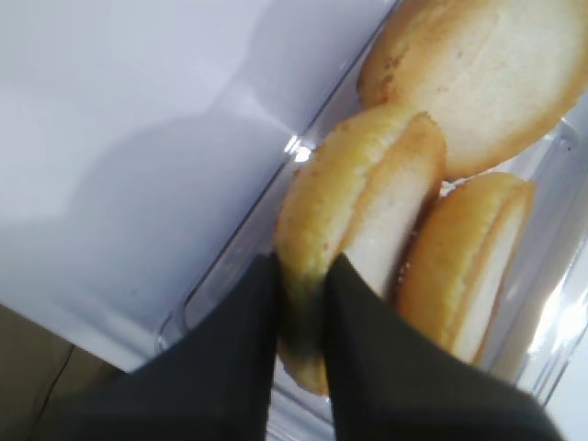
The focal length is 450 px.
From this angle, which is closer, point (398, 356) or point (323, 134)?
point (398, 356)

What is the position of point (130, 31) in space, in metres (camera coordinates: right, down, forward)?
(-0.071, -0.072, 0.196)

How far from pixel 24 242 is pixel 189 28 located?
4.46 inches

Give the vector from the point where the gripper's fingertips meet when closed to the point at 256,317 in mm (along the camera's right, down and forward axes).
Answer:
(-8, -6, -37)

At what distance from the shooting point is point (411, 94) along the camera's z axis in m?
0.163

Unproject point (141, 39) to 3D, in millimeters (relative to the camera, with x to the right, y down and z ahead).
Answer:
(-67, -69, 196)

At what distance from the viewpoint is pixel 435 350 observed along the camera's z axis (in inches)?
2.84

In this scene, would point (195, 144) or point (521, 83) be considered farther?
point (195, 144)

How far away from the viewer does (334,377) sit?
0.321 feet

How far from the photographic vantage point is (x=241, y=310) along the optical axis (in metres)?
0.087

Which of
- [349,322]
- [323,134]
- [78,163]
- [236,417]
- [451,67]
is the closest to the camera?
[236,417]

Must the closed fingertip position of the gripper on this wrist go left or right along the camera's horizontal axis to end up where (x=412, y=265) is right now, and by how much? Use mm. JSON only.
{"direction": "right", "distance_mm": 37}

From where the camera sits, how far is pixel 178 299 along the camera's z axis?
7.59 inches

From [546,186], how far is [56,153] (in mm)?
232

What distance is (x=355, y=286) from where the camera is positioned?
97 millimetres

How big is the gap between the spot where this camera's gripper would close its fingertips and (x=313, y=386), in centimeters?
2.4

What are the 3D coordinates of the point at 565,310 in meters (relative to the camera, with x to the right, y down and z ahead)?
(0.137, 0.056, 0.230)

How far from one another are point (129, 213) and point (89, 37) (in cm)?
7.7

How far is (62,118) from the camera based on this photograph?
0.617 feet

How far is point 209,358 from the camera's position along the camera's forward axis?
0.227 ft

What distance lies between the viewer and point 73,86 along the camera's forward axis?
19.0 centimetres

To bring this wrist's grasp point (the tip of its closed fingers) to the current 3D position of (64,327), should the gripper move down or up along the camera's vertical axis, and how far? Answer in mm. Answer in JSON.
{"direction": "down", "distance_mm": 24}

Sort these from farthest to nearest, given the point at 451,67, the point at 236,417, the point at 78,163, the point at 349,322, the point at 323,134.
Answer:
1. the point at 323,134
2. the point at 78,163
3. the point at 451,67
4. the point at 349,322
5. the point at 236,417

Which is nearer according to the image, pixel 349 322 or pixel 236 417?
pixel 236 417

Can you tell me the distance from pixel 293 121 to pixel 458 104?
0.072 m

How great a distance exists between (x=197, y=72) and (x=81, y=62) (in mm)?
47

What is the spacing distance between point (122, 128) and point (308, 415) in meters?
0.149
